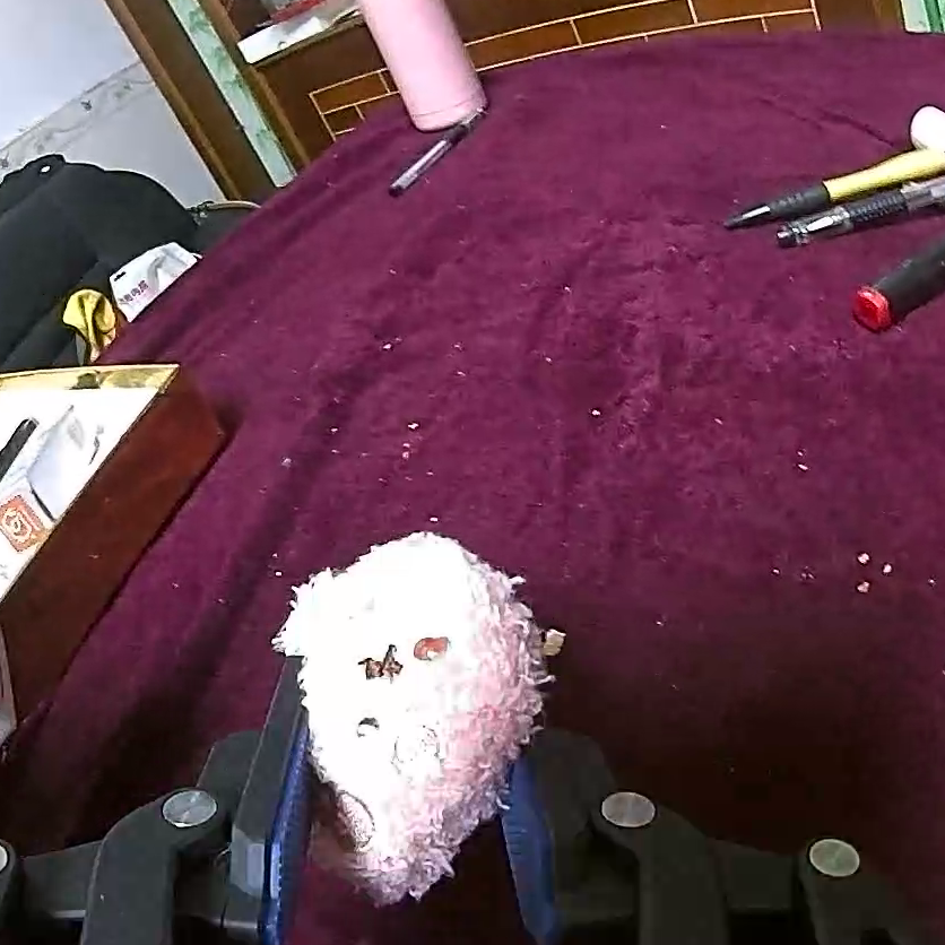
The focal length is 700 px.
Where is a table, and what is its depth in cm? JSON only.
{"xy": [748, 509], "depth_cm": 17.1}
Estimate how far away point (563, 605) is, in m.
0.177
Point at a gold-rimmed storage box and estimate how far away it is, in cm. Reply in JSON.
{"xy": [172, 441], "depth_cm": 27.9}
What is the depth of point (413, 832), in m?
0.089
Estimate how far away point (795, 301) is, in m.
0.216
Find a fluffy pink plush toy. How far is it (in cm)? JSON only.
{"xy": [426, 712], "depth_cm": 9.2}
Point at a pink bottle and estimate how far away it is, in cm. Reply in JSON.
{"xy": [421, 45], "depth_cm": 47.3}
